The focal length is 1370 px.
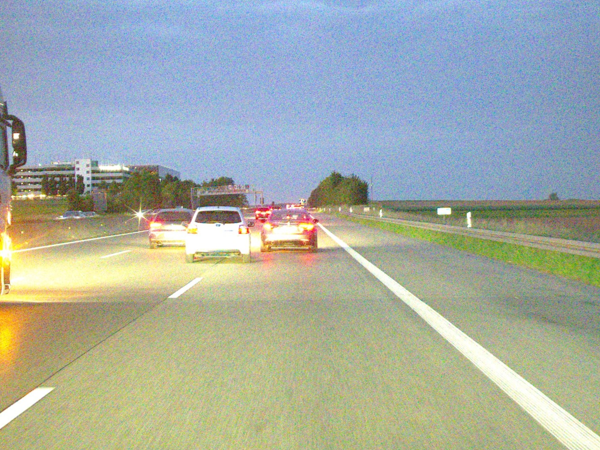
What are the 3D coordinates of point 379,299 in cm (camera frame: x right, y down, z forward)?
(129, 119, 2209)

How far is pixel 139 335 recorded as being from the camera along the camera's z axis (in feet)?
51.4

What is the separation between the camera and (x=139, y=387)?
11305 millimetres

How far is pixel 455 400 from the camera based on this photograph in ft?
34.9

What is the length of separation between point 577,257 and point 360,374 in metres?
18.7

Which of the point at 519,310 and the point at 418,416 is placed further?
the point at 519,310

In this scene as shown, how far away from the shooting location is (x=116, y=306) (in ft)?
65.7

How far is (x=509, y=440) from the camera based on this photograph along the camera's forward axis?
8.86 meters

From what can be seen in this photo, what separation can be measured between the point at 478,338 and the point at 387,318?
9.24 feet

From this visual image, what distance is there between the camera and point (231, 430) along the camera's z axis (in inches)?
366

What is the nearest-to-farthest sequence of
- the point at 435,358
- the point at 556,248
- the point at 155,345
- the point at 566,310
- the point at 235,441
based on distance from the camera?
1. the point at 235,441
2. the point at 435,358
3. the point at 155,345
4. the point at 566,310
5. the point at 556,248

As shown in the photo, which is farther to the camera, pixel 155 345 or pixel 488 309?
pixel 488 309

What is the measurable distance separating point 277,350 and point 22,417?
16.1 ft

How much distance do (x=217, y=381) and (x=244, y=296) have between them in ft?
35.3

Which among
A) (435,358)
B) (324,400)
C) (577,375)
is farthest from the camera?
(435,358)

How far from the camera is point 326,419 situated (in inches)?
384

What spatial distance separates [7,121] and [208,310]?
3835mm

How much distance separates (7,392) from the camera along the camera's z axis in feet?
35.9

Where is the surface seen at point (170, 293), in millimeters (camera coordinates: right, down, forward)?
(-2201, 1144, 23203)

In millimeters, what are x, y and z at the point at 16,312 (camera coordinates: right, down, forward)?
(-3899, 1196, 18827)

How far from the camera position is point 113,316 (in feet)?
59.8

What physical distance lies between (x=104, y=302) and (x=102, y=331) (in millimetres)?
4776

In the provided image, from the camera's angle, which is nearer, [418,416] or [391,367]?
[418,416]
